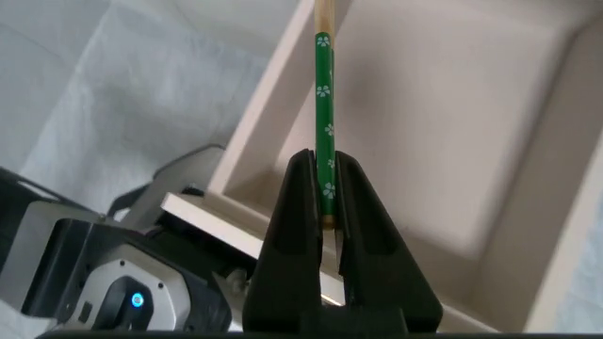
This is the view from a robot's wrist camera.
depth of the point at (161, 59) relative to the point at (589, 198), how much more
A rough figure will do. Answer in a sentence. The additional distance from the camera to the point at (161, 59), beyond the point at (589, 198), is 0.69 m.
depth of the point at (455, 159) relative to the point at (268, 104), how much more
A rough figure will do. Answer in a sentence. The additional distance from the camera to the point at (455, 159), beyond the point at (268, 104), is 0.07 m.
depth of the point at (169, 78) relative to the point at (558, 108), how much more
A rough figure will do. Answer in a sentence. The additional distance from the camera to the point at (169, 78), beyond the point at (558, 108), is 0.58 m.
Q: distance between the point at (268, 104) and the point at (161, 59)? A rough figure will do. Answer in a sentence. Between the point at (268, 104) and the point at (161, 59), the distance is 0.77 m.
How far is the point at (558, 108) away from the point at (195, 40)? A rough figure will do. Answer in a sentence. The estimated distance from the point at (195, 40) to the point at (558, 108) is 0.92 m.
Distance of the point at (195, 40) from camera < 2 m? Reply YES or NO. YES
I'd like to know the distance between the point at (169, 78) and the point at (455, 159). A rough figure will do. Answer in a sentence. In the real scene, the point at (169, 78) and the point at (455, 159) are separated by 0.86 m, point to point.
